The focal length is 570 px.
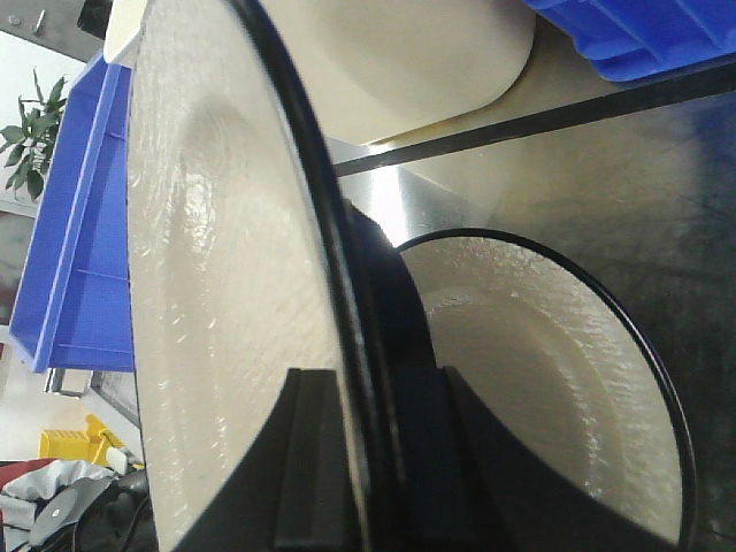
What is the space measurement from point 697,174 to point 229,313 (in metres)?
0.229

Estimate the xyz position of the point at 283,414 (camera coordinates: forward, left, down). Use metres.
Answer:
(0.093, 0.014, 0.026)

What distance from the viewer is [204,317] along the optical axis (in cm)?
22.3

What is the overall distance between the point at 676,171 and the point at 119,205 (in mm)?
691

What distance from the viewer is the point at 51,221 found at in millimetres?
952

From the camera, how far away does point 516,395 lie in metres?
0.296

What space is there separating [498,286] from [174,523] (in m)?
0.178

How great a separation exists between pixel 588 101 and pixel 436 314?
153 millimetres

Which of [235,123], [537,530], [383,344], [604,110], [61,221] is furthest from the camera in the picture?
[61,221]

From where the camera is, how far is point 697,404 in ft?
0.842

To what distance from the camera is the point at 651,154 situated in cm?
29.8

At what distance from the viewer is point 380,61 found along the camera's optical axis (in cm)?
35.1

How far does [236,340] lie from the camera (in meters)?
0.205

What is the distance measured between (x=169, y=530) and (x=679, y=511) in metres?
0.198

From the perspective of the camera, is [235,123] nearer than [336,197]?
No

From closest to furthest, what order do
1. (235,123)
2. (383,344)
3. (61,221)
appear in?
(383,344) < (235,123) < (61,221)

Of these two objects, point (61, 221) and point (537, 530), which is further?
point (61, 221)

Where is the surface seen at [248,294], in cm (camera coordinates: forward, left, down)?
(19.1, 4.1, 1.2)

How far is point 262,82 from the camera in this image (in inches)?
4.23

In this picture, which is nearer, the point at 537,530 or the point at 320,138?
the point at 537,530

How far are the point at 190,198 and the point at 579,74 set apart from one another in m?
0.248

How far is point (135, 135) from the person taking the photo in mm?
224

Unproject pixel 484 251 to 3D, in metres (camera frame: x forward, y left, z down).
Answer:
(0.287, -0.057, -0.003)
